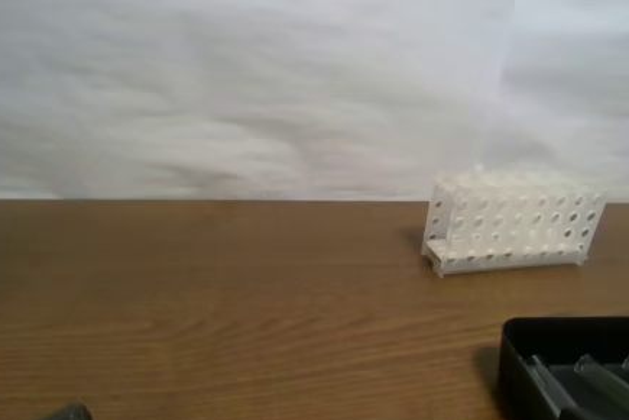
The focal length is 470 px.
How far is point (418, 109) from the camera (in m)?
0.587
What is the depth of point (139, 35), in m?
0.517
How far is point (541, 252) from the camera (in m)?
0.487
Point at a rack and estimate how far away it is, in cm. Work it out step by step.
Position in the image: (512, 222)
Endpoints: (426, 223), (603, 208)
Size in the image = √((603 − 426)² + (223 − 208)²) = 178 px
Actual size ≈ 17.8 cm
Distance from the camera = focal length × actual size ÷ size in the image = 470 × 17.8 ÷ 178 = 47.0 cm
